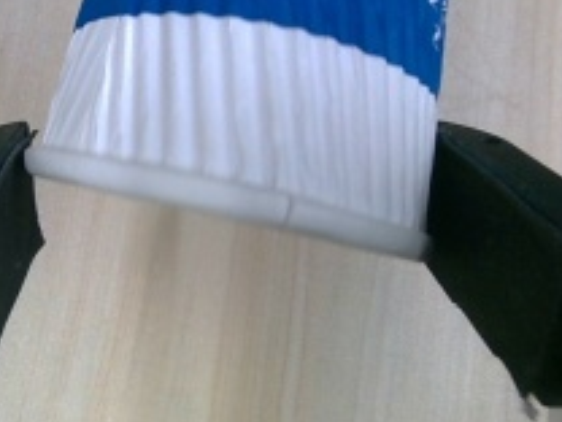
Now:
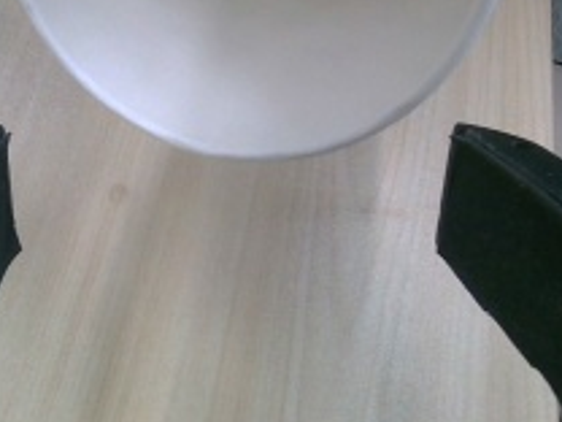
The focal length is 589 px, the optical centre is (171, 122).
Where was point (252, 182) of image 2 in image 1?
hidden
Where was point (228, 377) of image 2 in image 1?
[239, 284]
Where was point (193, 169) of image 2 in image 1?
hidden
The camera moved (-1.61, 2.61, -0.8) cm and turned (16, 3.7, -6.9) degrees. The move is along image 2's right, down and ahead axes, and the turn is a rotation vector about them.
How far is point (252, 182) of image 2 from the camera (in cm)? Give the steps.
Same point in image 1: hidden, so can't triangulate
Depth ≈ 19.5 cm
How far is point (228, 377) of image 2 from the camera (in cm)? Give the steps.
Same point in image 1: (239, 284)
Lens distortion: small
Corrected for the turn = (239, 284) rotated by (-16, -3.7, 6.9) degrees = (174, 486)
Disparity in y = 486 - 377 = 109 px
Pixels from centre = 486 - 122 = 364 px
Depth = (focal length × move down - pixels from centre × move ahead) / disparity = (589 × 2.61 - 364 × (-0.8)) / 109 = (1537.29 - (-291.2)) / 109 = 1828.49 / 109 = 16.8 cm
